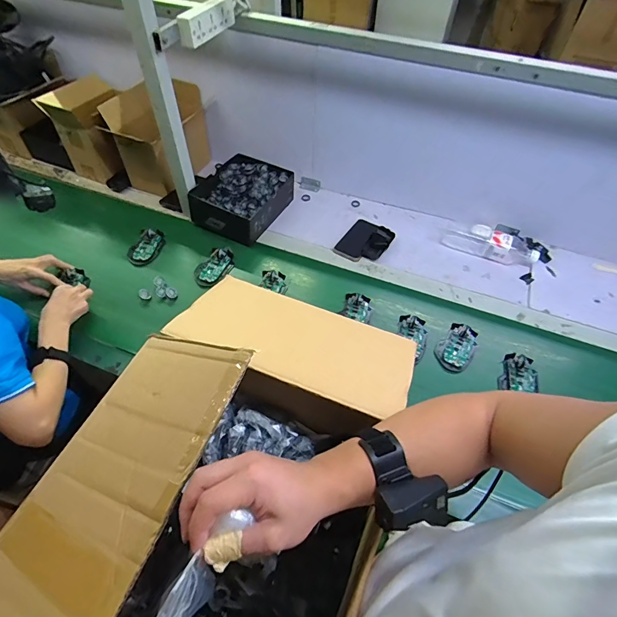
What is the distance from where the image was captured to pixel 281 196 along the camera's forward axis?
101.2cm

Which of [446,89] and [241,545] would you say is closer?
[241,545]

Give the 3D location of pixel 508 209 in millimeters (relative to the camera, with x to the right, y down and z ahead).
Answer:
(515, -255, 990)

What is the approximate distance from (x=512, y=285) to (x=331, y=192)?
55.3 cm

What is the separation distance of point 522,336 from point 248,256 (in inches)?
25.66

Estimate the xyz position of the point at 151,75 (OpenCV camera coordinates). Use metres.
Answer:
(-0.313, -0.465, 0.770)

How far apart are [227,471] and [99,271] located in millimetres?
756

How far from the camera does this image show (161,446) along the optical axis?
1.277ft

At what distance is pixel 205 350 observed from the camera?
460 mm

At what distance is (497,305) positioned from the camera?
2.876 feet

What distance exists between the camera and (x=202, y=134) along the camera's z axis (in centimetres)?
113.1

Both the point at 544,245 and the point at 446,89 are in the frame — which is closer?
the point at 446,89

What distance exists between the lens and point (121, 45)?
1102 millimetres

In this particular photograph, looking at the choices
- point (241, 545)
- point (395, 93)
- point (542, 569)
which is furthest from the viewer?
point (395, 93)

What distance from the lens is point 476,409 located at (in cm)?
40.2

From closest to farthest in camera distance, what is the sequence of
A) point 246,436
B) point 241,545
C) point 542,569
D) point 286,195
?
point 542,569, point 241,545, point 246,436, point 286,195

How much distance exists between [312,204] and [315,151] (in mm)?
170

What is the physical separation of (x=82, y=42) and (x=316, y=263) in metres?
0.949

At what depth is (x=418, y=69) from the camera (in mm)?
814

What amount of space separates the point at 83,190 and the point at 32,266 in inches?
14.46

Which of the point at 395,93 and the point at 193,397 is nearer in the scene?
the point at 193,397

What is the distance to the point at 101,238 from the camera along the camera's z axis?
0.992 metres

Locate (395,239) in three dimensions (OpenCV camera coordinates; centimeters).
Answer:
(22.5, -17.8, 99.4)
